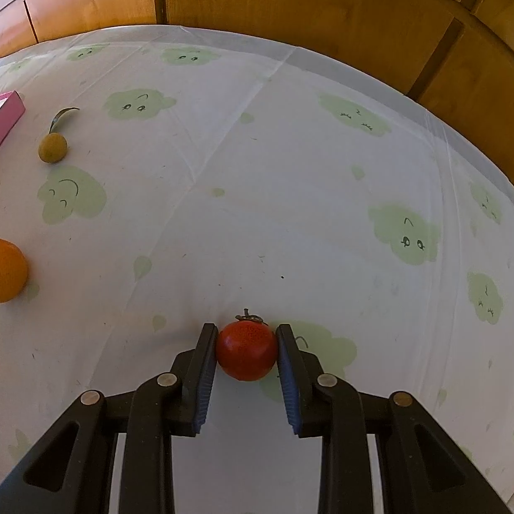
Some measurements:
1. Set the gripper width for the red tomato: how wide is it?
Something like 2.9 cm.
